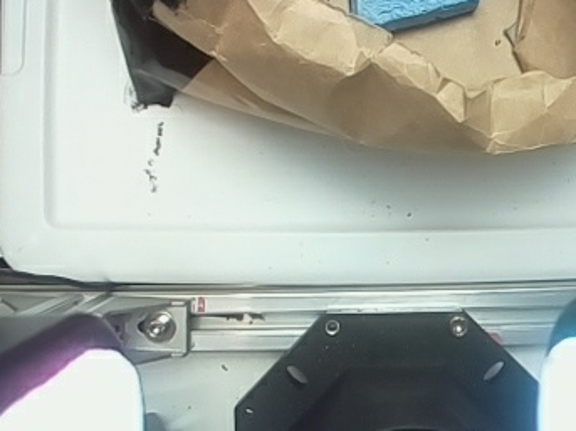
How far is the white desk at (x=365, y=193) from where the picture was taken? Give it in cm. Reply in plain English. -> The camera sees the white desk at (x=365, y=193) at a depth of 28.6 cm.
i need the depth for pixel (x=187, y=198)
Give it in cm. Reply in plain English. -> The camera sees pixel (x=187, y=198) at a depth of 29.2 cm.
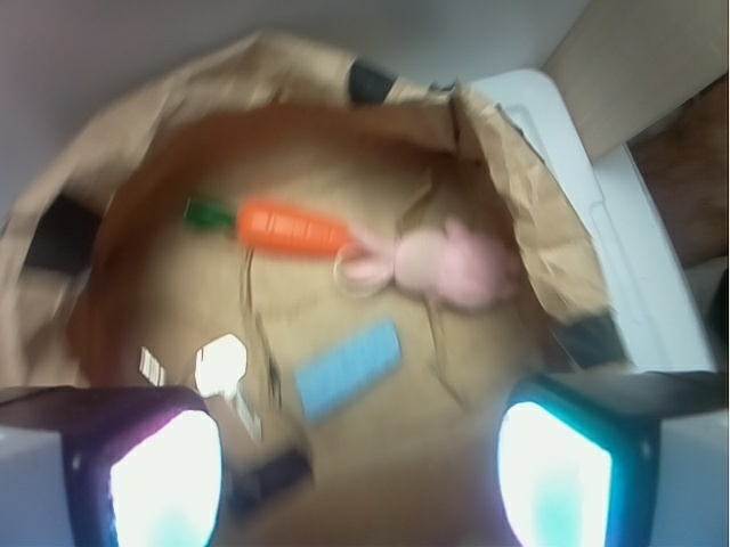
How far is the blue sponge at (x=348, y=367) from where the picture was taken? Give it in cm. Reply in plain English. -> The camera sees the blue sponge at (x=348, y=367) at a depth of 22.2 cm.
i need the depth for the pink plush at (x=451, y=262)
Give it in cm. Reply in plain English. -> The camera sees the pink plush at (x=451, y=262) at a depth of 20.6 cm.
